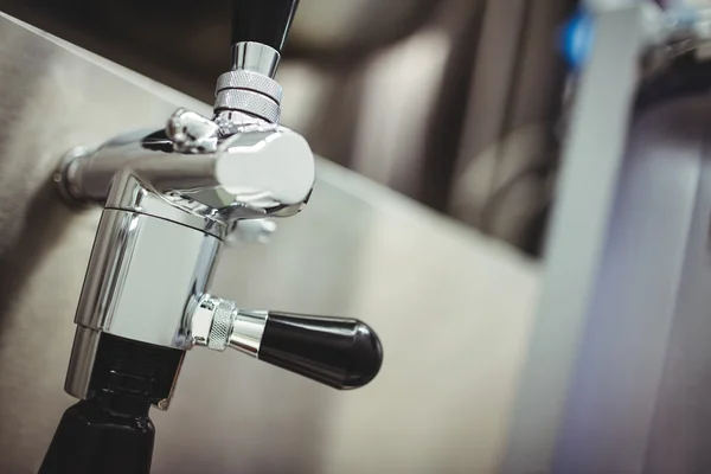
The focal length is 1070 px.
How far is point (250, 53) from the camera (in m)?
0.406
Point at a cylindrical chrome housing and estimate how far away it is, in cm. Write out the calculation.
Position in the image: (139, 287)
Opposite edges: (65, 389), (184, 225)
Apparent size = sqrt((184 - 65)^2 + (389 - 225)^2) = 203 px
True size ≈ 7.3 cm
Depth = focal length * true size / apparent size = 1070 * 7.3 / 203 = 38.5 cm
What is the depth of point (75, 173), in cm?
43.7
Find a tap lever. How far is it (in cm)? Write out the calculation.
Position in the image: (293, 340)
Opposite edges: (193, 319), (380, 362)
Apparent size = sqrt((380 - 193)^2 + (362 - 319)^2) = 192 px
True size ≈ 7.2 cm
Depth = focal length * true size / apparent size = 1070 * 7.2 / 192 = 40.1 cm
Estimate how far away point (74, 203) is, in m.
0.452
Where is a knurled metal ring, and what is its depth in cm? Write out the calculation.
Position in the image: (249, 83)
Opposite edges: (217, 78), (281, 89)
Apparent size = sqrt((281 - 217)^2 + (89 - 78)^2) = 65 px
True size ≈ 2.4 cm
Depth = focal length * true size / apparent size = 1070 * 2.4 / 65 = 39.5 cm
